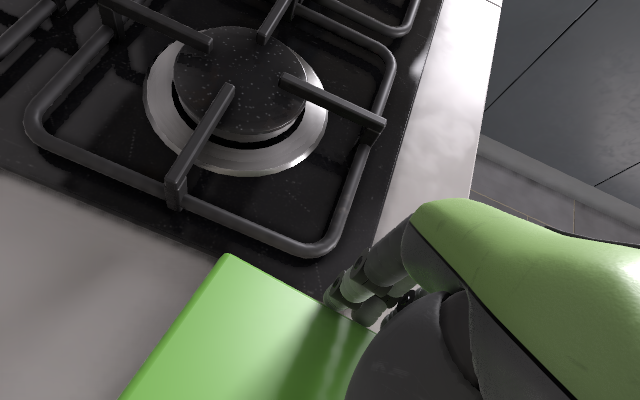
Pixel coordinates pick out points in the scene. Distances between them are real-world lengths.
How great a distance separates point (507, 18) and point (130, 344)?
1199mm

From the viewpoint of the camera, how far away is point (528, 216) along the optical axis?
5.127 feet

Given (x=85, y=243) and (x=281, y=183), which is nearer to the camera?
(x=85, y=243)

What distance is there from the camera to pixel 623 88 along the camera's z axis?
115.2cm

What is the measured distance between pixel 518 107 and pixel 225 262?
1353 millimetres

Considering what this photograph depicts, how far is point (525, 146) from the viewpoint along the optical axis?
144.6 centimetres

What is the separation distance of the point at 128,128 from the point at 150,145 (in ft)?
0.064

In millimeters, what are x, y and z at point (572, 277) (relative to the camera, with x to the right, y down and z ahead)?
(40, 12, 64)

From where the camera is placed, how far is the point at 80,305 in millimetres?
235

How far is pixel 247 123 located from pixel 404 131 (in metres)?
0.140

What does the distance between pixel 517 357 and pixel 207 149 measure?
257 millimetres

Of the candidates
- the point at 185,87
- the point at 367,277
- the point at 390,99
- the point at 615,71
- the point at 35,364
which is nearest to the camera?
the point at 367,277

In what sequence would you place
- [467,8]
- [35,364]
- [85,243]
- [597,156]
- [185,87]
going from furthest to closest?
[597,156] > [467,8] > [185,87] > [85,243] > [35,364]

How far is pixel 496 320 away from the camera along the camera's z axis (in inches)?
2.76

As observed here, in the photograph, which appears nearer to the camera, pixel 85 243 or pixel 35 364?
pixel 35 364

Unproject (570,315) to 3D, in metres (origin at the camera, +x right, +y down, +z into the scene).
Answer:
(0.037, 0.017, 0.061)

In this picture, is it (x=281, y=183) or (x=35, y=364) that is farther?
(x=281, y=183)

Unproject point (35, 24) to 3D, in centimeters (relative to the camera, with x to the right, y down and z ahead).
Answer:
(-19.7, -12.1, 28.2)

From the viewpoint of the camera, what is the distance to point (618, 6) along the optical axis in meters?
0.985

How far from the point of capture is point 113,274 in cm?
24.6

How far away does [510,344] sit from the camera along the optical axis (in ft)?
0.214

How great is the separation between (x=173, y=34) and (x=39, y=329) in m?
0.200

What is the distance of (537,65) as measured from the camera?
1.178 metres
